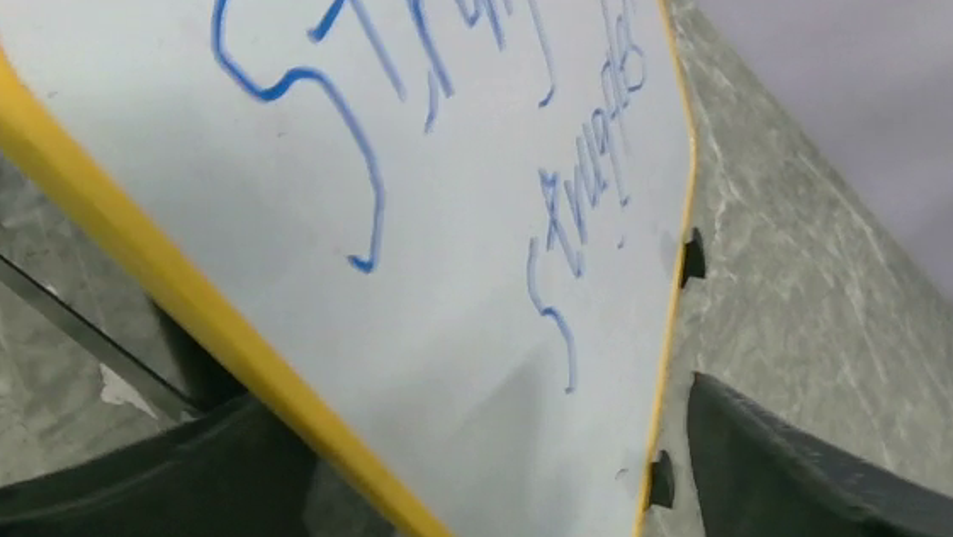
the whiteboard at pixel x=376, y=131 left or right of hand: left
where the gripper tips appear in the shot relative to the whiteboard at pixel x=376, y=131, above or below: below
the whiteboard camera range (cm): 14.5
